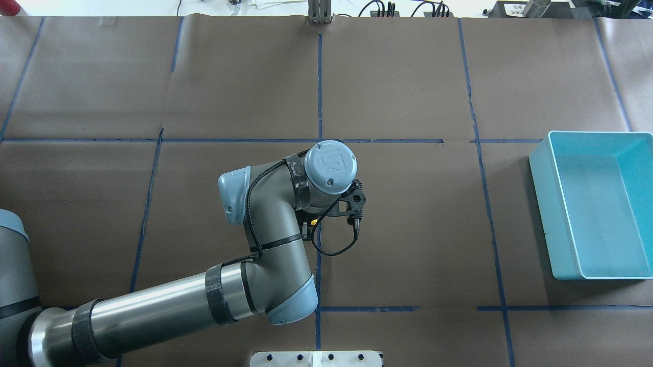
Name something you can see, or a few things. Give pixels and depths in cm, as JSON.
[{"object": "aluminium frame post", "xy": [314, 8], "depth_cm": 98.7}, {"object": "red cylinder bottle", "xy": [7, 7], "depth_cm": 114.1}]
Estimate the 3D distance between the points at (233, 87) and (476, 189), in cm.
66.9
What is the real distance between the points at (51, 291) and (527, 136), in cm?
116.1
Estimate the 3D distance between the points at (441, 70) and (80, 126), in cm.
95.4
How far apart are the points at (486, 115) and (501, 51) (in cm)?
22.0
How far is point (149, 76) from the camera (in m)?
0.970
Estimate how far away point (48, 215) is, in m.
0.822
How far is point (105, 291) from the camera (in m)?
0.762
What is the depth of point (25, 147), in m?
0.886
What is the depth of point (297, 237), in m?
0.498
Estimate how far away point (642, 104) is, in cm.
94.1
